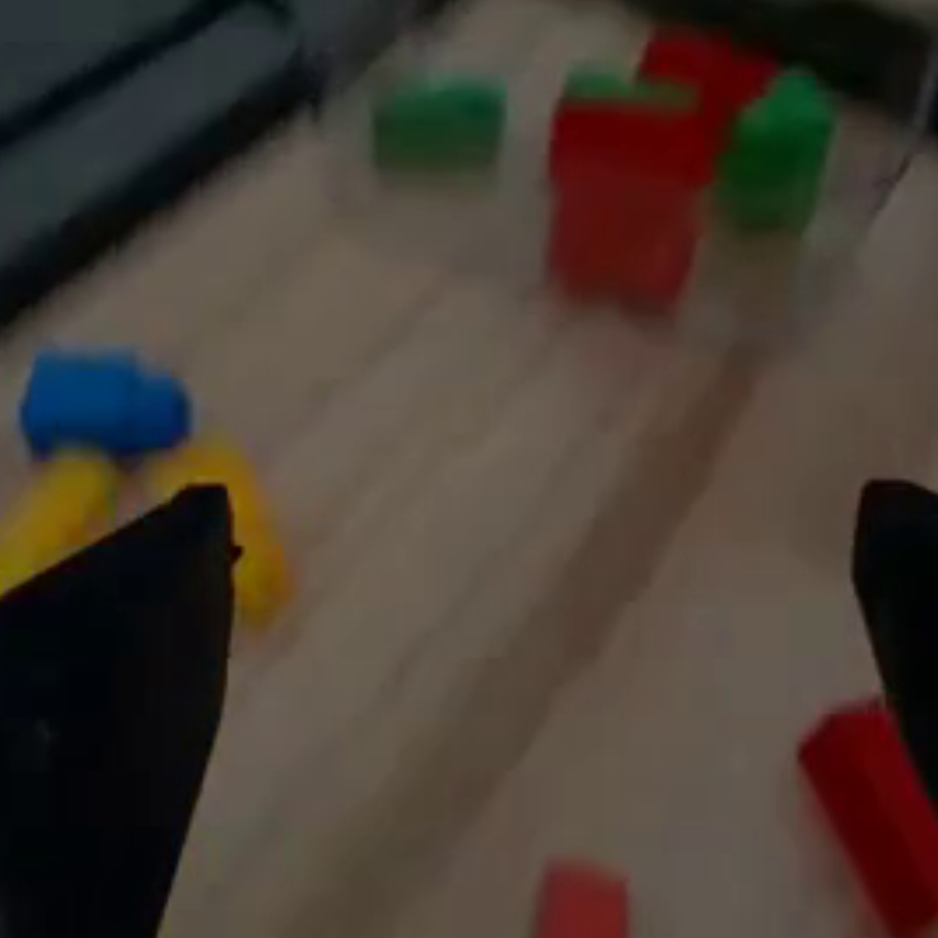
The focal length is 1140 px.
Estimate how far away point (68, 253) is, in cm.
49.4
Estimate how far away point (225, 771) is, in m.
0.36
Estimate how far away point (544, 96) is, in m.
0.60
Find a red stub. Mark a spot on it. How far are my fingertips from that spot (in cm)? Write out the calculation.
Where the fingertips would meet: at (564, 544), depth ≈ 11.0 cm
Red stub: at (596, 897), depth ≈ 33.0 cm
Forward = object depth - fingertip depth = 33.0 - 11.0 = 22.0 cm
Right of the fingertips ≈ 3.0 cm
Down from the fingertips ≈ 14.2 cm
Distance = √(forward² + right² + down²) = √(22.0² + 3.0² + 14.2²) = 26.4 cm
